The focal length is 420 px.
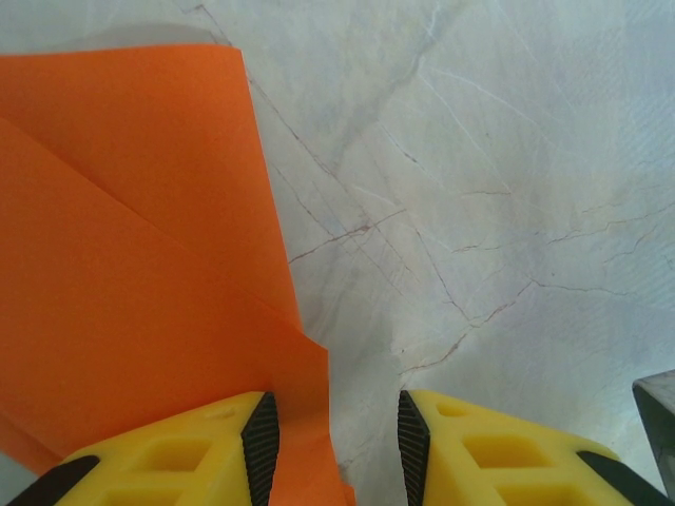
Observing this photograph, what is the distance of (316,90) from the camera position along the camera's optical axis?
0.300 feet

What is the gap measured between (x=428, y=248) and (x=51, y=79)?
0.093 m

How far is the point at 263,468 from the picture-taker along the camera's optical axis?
0.270 ft

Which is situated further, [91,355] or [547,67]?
[547,67]

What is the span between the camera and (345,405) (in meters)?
0.108

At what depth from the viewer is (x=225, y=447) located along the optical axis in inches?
2.56

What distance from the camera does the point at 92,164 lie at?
67mm

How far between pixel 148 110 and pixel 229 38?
0.074ft

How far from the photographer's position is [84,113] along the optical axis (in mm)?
66

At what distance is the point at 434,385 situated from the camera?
0.417ft

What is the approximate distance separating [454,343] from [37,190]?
0.374 feet

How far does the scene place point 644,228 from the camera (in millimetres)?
206

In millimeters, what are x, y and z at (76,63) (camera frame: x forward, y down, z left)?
(65, -30, 40)

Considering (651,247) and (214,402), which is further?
(651,247)

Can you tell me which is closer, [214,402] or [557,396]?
[214,402]

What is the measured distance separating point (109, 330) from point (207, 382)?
2.2cm

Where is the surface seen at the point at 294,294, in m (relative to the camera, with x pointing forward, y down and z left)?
(0.094, 0.009, 0.008)
